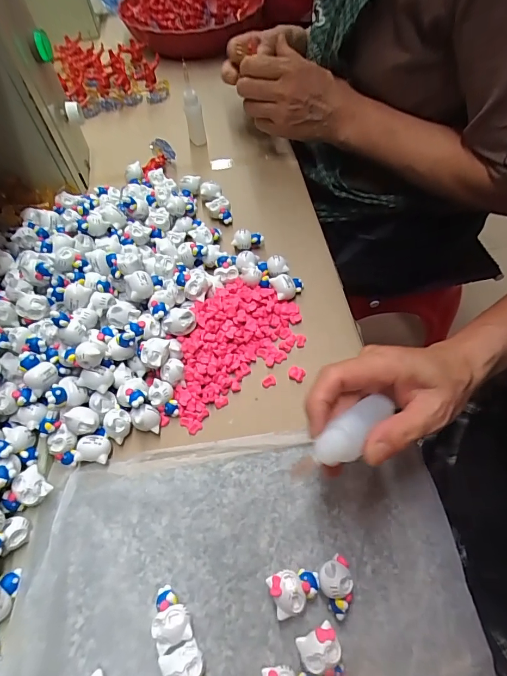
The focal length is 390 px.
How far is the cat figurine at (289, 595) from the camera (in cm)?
26.7
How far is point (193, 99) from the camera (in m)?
0.490
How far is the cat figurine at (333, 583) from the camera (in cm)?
26.4
